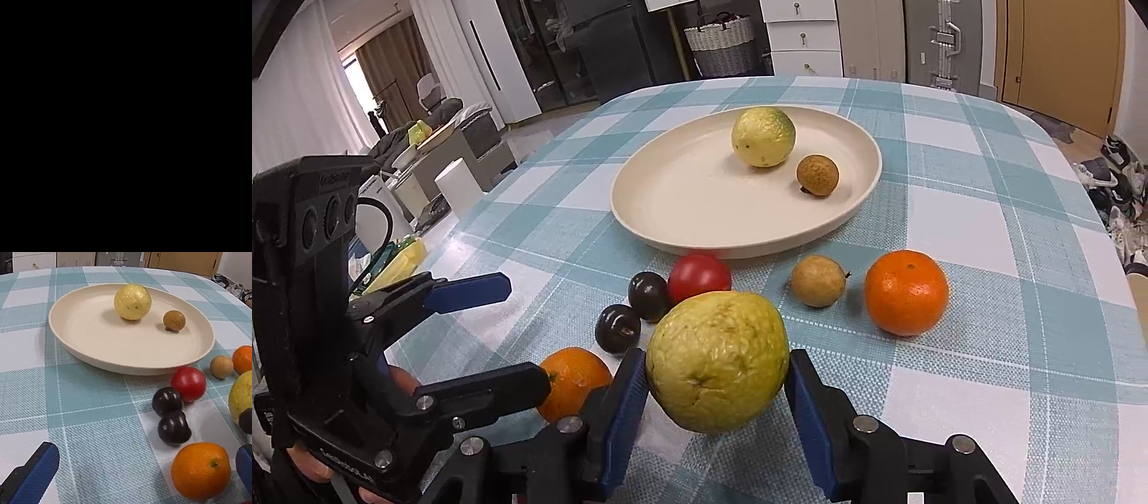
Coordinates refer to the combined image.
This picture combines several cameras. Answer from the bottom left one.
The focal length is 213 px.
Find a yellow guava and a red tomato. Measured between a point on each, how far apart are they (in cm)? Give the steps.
Yellow guava: pixel (132, 301), depth ~ 28.0 cm
Red tomato: pixel (189, 383), depth ~ 20.7 cm
Gap across the image ~ 12.9 cm
Depth gap = 28.0 - 20.7 = 7.3 cm
Distance = sqrt(gap across the image**2 + depth gap**2) = sqrt(12.9**2 + 7.3**2) = 14.8 cm
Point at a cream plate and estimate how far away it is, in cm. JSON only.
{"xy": [91, 346], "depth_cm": 25.3}
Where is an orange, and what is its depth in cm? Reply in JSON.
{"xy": [200, 471], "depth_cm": 13.4}
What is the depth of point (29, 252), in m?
1.260
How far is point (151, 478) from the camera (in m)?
0.160
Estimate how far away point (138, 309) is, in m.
0.287
